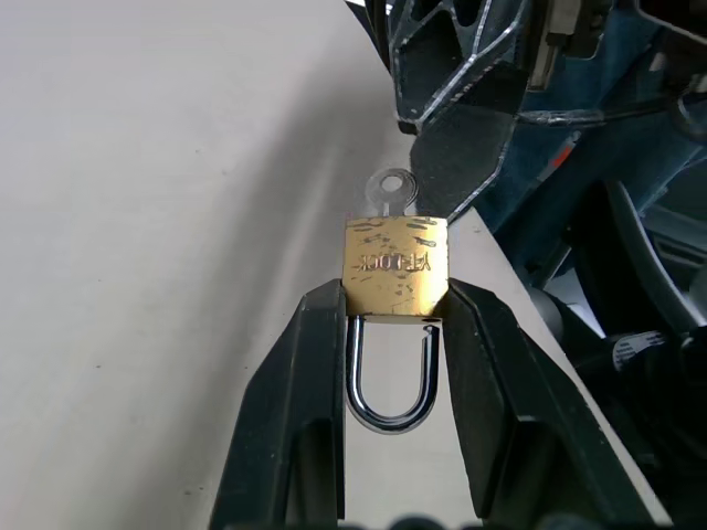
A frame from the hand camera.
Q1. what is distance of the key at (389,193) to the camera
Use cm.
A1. Around 10.6 cm.

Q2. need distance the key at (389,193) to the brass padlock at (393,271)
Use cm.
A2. About 2.3 cm apart.

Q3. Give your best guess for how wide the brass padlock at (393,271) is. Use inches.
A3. 0.9 in

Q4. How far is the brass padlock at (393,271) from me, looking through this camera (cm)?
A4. Somewhere near 9.2 cm.

